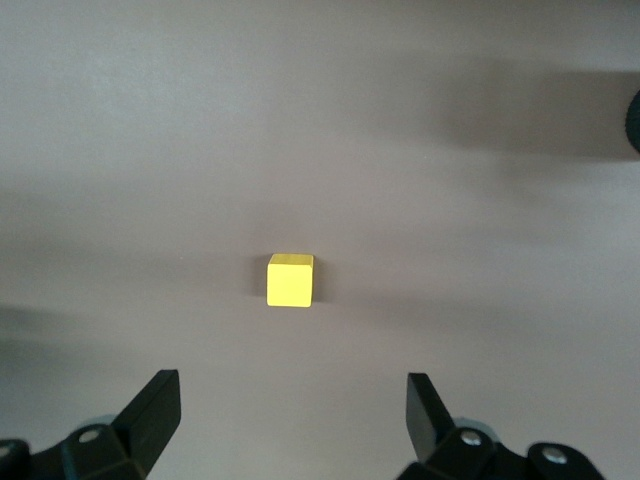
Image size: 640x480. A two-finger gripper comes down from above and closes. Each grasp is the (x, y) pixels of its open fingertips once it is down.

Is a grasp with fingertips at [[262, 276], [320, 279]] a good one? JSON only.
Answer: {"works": true}

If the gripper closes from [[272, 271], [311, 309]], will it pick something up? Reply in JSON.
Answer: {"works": false, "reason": "finger_hits_object"}

